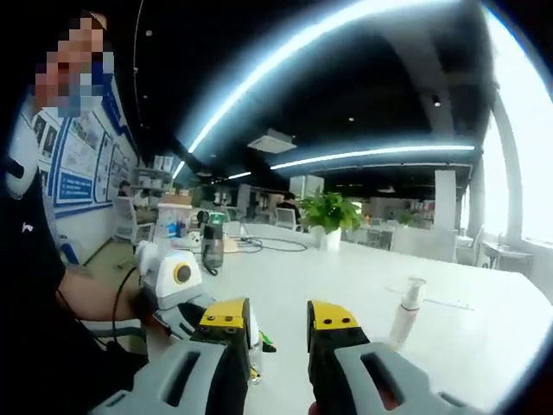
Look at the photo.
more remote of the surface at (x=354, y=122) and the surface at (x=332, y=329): surface at (x=354, y=122)
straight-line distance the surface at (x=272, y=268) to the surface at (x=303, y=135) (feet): 12
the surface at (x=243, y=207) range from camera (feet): 19
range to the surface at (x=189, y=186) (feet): 17
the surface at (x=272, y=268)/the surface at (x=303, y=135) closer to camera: surface at (x=272, y=268)
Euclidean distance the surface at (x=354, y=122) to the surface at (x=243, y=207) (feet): 13
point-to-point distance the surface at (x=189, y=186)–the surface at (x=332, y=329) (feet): 20
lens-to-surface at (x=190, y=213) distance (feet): 4
